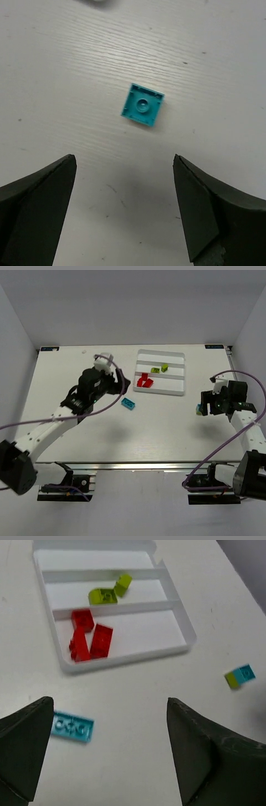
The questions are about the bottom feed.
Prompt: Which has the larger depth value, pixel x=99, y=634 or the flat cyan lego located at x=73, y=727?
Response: Pixel x=99, y=634.

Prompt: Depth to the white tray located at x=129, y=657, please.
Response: 0.420 metres.

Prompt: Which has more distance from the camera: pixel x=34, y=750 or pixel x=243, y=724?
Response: Pixel x=243, y=724.

